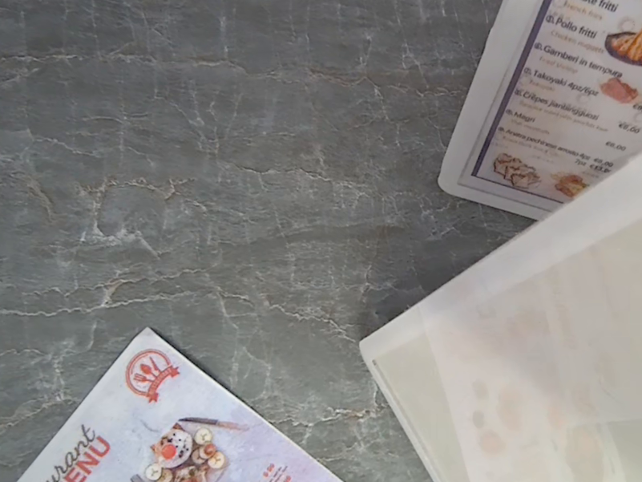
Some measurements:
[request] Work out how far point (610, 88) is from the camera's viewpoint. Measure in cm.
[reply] approx. 20.3 centimetres
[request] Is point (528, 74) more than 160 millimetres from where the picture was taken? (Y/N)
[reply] Y
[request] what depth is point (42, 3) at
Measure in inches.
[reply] approx. 12.9 inches
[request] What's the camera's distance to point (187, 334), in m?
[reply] approx. 0.294 metres
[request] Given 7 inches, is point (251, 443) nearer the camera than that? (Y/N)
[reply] N
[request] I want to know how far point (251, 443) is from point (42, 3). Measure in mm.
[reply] approx. 240 millimetres
